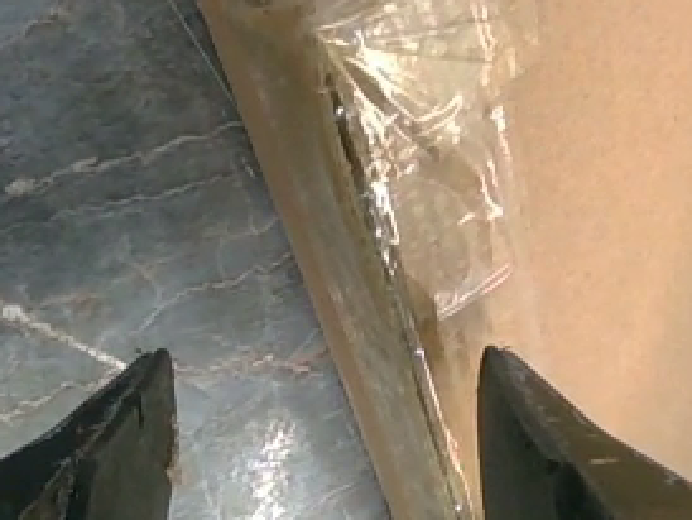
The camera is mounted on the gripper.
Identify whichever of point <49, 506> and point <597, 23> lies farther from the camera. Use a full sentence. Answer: Of the pair point <49, 506> and point <597, 23>, the one farther out is point <597, 23>.
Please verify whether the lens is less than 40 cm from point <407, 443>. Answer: Yes.
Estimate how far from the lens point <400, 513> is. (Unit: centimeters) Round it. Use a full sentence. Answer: The image puts point <400, 513> at a depth of 22 cm.
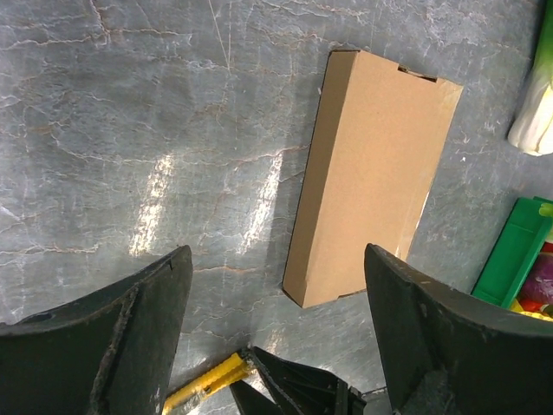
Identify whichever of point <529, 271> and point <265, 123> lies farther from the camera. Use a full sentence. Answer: Of the pair point <529, 271> and point <265, 123>, the one farther out is point <529, 271>.
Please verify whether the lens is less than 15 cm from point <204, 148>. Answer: No.
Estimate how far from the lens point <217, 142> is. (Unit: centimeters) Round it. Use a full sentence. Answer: The image puts point <217, 142> at a depth of 22 cm.
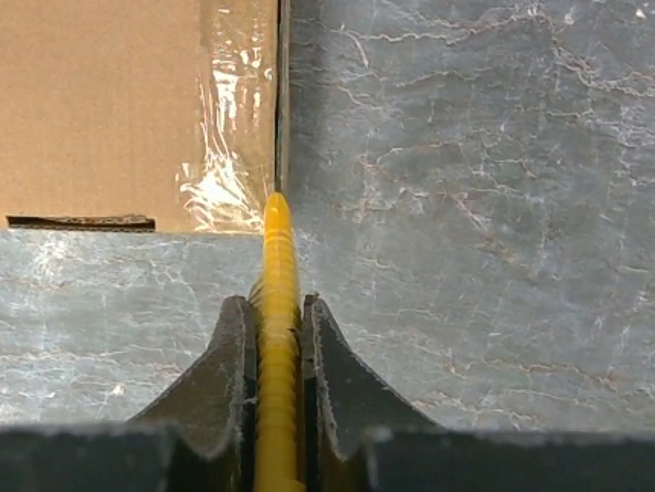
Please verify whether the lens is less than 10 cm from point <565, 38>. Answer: No.
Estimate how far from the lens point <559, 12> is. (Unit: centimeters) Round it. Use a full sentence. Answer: The image puts point <559, 12> at a depth of 22 cm.
